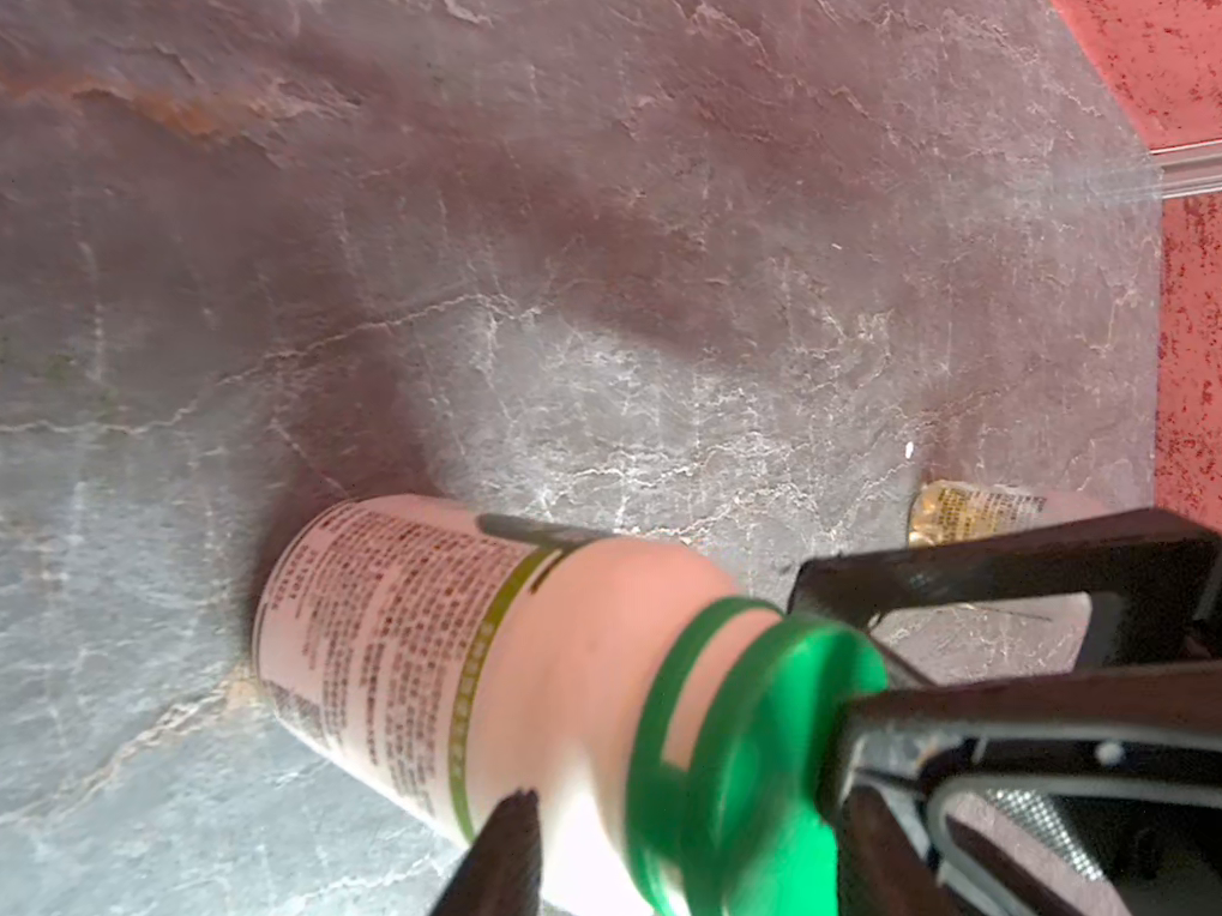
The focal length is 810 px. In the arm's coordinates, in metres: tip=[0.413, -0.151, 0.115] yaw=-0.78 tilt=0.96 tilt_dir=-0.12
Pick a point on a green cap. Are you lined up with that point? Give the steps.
Green cap: pixel (744, 782)
Spot straight below the gripper: (682, 842)
Offset right in the picture ≈ 0.004 m
Offset up in the picture ≈ 0.007 m
Picture right, in the arm's axes = (cos(yaw), sin(yaw)) = (cos(-0.78), sin(-0.78)) = (0.711, -0.703)
Picture up, in the arm's axes = (-sin(yaw), cos(yaw)) = (0.703, 0.711)
Move = offset right * picture right + offset up * picture up = 0.004 * (0.711, -0.703) + 0.007 * (0.703, 0.711) = (0.008, 0.002) m
Goal = tip + move = (0.413, -0.151) + (0.008, 0.002) = (0.421, -0.149) m
Distance to move = sqrt(0.008^2 + 0.002^2) = 0.008 m
Lined up (within 0.02 m)? 0.008 < 0.02, so yes
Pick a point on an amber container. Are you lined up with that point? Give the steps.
Amber container: pixel (965, 512)
Spot straight below the gripper: (682, 842)
Offset right in the picture ≈ 0.268 m
Offset up in the picture ≈ 0.011 m
Picture right, in the arm's axes = (cos(yaw), sin(yaw)) = (cos(-0.78), sin(-0.78)) = (0.711, -0.703)
Picture up, in the arm's axes = (-sin(yaw), cos(yaw)) = (0.703, 0.711)
Move = offset right * picture right + offset up * picture up = 0.268 * (0.711, -0.703) + 0.011 * (0.703, 0.711) = (0.198, -0.181) m
Goal = tip + move = (0.413, -0.151) + (0.198, -0.181) = (0.611, -0.332) m
Distance to move = sqrt(0.198^2 + (-0.181)^2) = 0.268 m
Lined up (within 0.02 m)? 0.268 >= 0.02, so no
